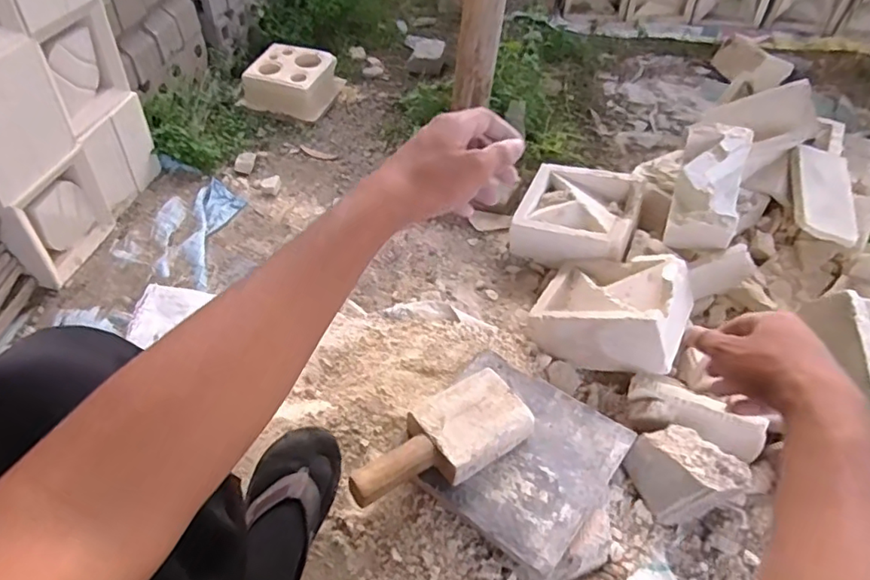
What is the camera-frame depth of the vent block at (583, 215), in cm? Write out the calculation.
Edges: (512, 216), (638, 216)
Actual size across the view ≈ 24.8 cm
Size in the image = 638 − 512 = 126 px
Focal length ≈ 560 px
Depth = focal length × actual size / size in the image = 560 × 24.8 / 126 = 110.2 cm
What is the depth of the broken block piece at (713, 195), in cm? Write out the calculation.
Edges: (718, 124), (697, 250)
Actual size across the view ≈ 22.4 cm
Size in the image = √((718 − 697)² + (250 − 124)²) = 128 px
Depth = focal length × actual size / size in the image = 560 × 22.4 / 128 = 98.0 cm
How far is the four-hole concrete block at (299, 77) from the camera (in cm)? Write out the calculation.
Edges: (241, 82), (344, 82)
Actual size across the view ≈ 30.1 cm
Size in the image = 344 − 241 = 103 px
Depth = focal length × actual size / size in the image = 560 × 30.1 / 103 = 163.7 cm
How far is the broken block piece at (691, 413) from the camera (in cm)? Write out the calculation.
Edges: (627, 396), (768, 437)
Actual size across the view ≈ 20.6 cm
Size in the image = √((768 − 627)² + (437 − 396)²) = 147 px
Depth = focal length × actual size / size in the image = 560 × 20.6 / 147 = 78.5 cm
